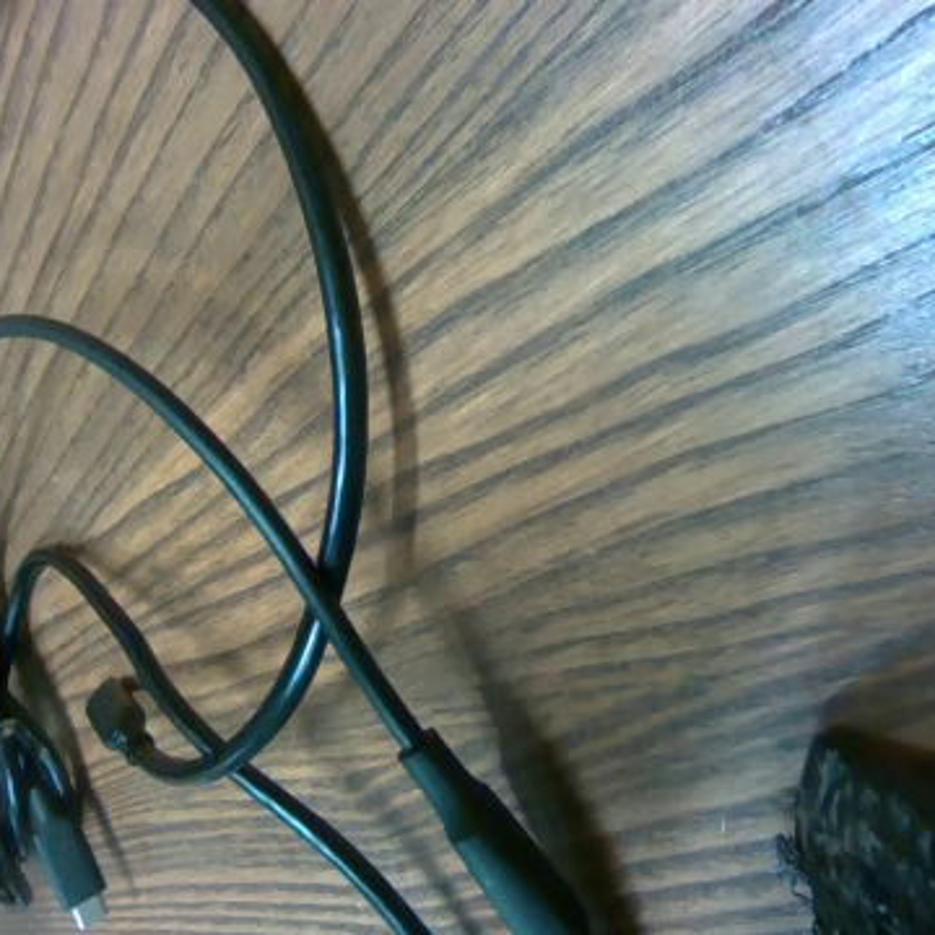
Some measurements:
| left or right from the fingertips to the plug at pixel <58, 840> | left |
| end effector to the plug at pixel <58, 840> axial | 105 mm |
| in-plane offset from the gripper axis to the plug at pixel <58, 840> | 100 mm to the left, 132 mm down |
